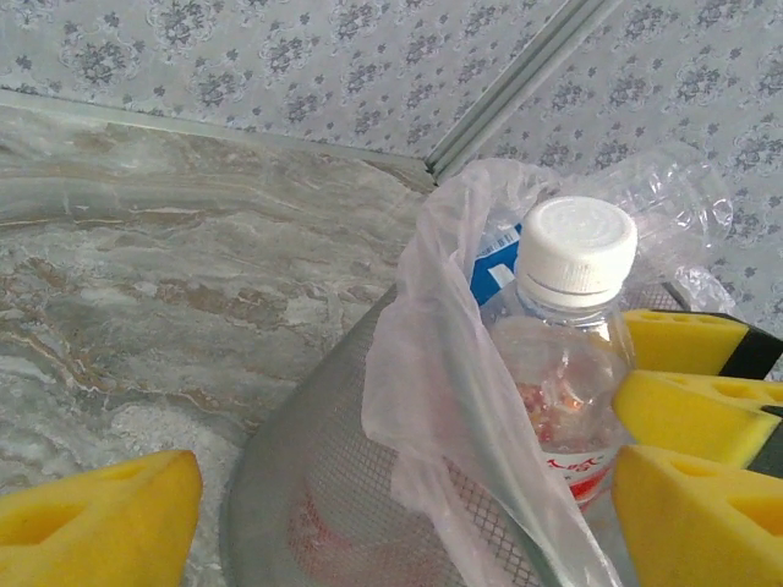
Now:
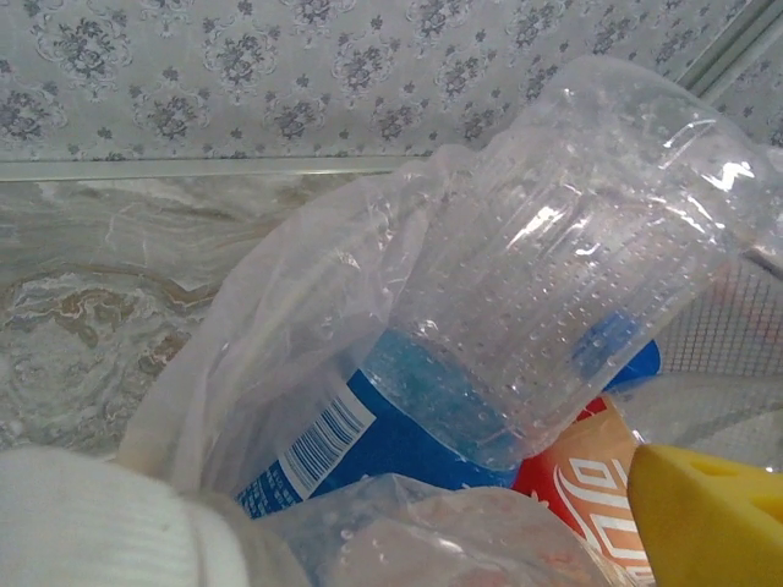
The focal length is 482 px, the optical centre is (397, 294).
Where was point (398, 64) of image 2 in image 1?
[221, 27]
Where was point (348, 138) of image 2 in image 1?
[164, 96]
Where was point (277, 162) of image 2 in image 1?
[76, 104]
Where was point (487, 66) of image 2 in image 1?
[311, 50]
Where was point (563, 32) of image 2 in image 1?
[380, 34]
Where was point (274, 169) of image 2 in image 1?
[73, 111]
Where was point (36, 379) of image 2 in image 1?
out of view
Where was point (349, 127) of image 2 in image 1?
[165, 84]
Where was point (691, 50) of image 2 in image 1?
[486, 77]
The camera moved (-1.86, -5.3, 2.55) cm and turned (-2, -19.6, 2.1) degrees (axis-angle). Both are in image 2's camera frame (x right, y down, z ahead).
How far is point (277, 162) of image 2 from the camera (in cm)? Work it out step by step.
In image 1: (76, 104)
Lens distortion: small
With the camera's turn undone = (76, 104) rotated by (2, 19.6, -2.1) degrees = (268, 121)
Parallax in y = 121 - 162 = -41 px
Pixels from centre = 121 - 294 = -173 px
Depth = (focal length * move down - pixels from centre * move ahead) / parallax = (482 * (-5.3) - (-173) * 2.55) / (-41) = (-2554.6 - (-441.15)) / (-41) = -2113.45 / (-41) = 51.5 cm
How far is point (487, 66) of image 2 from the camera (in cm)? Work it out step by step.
In image 1: (311, 50)
Lens distortion: small
With the camera's turn undone = (311, 50) rotated by (2, 19.6, -2.1) degrees = (468, 30)
Parallax in y = 30 - 66 = -36 px
Pixels from centre = 30 - 294 = -264 px
Depth = (focal length * move down - pixels from centre * move ahead) / parallax = (482 * (-5.3) - (-264) * 2.55) / (-36) = (-2554.6 - (-673.2)) / (-36) = -1881.4 / (-36) = 52.3 cm
